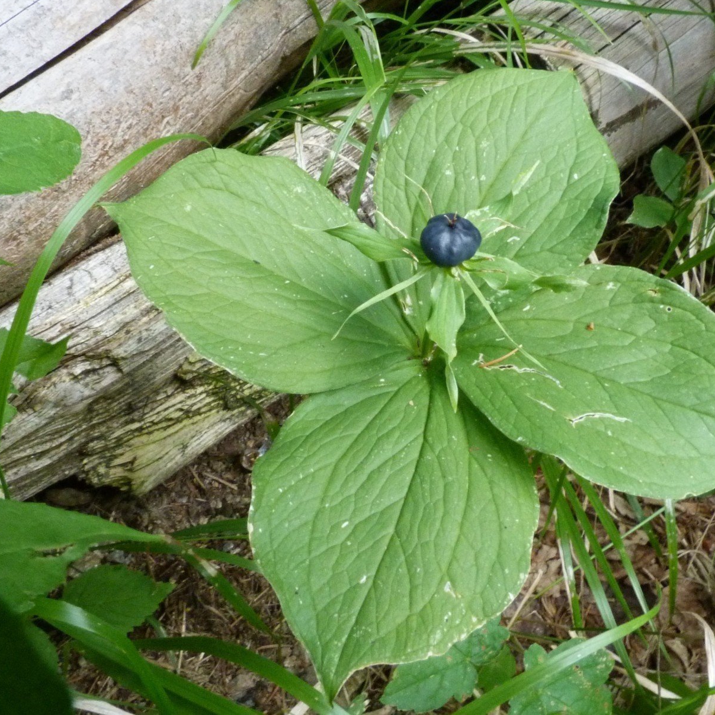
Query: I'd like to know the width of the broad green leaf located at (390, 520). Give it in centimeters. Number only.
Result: 7
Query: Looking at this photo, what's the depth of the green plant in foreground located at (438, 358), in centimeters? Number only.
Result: 25
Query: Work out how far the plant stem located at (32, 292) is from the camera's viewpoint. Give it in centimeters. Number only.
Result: 23
